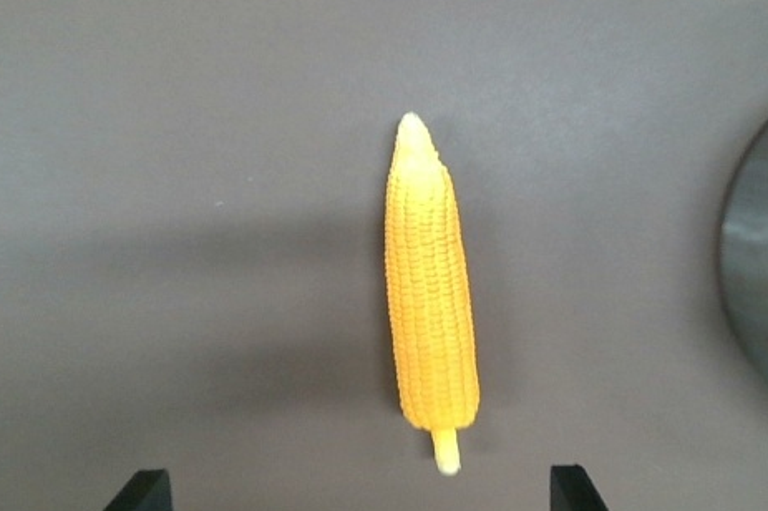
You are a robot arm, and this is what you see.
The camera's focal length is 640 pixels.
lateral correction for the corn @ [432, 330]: Right.
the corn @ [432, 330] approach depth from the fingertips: 19.2 centimetres.
